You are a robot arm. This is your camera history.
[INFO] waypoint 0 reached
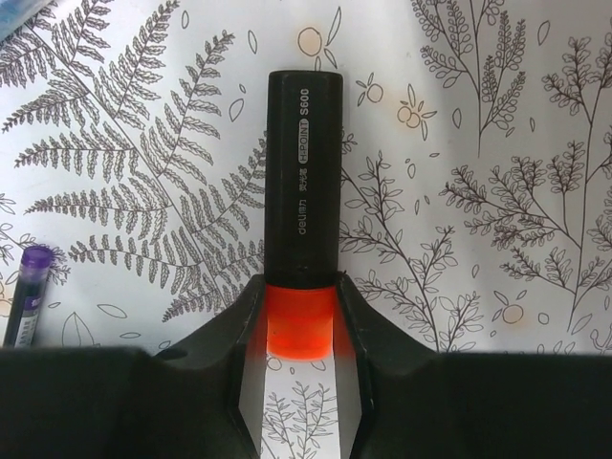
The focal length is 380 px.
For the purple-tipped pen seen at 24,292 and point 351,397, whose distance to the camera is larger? purple-tipped pen seen at 24,292
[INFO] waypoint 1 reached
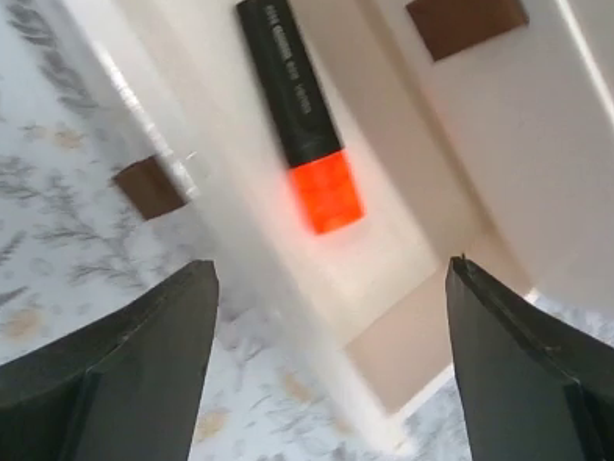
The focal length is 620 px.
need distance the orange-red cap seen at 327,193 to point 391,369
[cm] 7.9
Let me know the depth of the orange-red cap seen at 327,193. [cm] 26.9
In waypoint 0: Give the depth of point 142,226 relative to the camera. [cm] 14.5
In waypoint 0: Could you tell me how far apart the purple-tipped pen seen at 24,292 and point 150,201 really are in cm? 6.2
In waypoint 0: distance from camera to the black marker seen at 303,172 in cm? 12.5
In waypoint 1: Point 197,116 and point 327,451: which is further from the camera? point 327,451
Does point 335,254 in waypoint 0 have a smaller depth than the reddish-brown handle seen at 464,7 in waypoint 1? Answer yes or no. yes
